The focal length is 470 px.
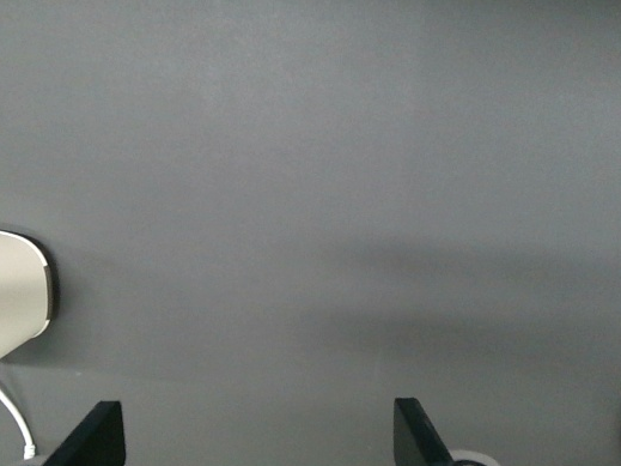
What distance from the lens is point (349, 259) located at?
0.527 m

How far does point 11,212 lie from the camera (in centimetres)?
53.9

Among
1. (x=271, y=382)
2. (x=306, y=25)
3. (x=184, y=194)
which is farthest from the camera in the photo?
(x=271, y=382)

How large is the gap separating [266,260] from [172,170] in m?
0.146

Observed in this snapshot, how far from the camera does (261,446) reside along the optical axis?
1.918 feet

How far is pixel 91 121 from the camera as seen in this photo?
0.512 metres

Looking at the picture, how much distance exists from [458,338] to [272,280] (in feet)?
0.742

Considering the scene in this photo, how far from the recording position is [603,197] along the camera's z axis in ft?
1.633

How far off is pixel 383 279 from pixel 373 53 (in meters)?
0.241

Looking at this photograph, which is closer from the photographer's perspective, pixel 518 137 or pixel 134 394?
pixel 518 137

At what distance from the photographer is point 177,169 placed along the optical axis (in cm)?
51.7

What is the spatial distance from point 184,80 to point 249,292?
0.805 ft

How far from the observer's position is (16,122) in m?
0.516

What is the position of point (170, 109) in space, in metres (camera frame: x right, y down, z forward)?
(-0.153, -0.134, 0.504)

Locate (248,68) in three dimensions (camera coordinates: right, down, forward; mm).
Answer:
(-66, -172, 491)

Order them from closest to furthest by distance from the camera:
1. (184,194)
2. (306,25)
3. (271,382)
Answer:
(306,25)
(184,194)
(271,382)

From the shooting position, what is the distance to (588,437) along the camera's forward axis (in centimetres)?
55.6

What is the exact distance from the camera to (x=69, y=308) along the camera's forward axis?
561 millimetres

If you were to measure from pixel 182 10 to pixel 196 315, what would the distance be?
1.108 feet

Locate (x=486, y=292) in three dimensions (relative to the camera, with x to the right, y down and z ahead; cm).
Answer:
(19.7, 6.8, 52.6)

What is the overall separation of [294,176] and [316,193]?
3.0 centimetres

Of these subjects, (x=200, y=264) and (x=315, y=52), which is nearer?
(x=315, y=52)

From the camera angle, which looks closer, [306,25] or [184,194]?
[306,25]
